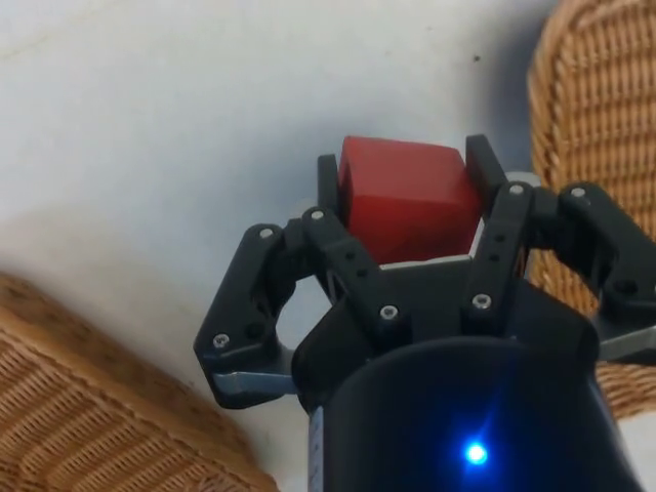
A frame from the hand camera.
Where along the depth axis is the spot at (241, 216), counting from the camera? 37.2cm
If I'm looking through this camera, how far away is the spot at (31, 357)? 33.7cm
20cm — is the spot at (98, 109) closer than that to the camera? No
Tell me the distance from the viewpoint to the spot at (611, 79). 32.7cm
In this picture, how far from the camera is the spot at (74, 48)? 30.7cm
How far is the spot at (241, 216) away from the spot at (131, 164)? 6.8cm
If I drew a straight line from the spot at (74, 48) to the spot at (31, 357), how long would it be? 16.2cm
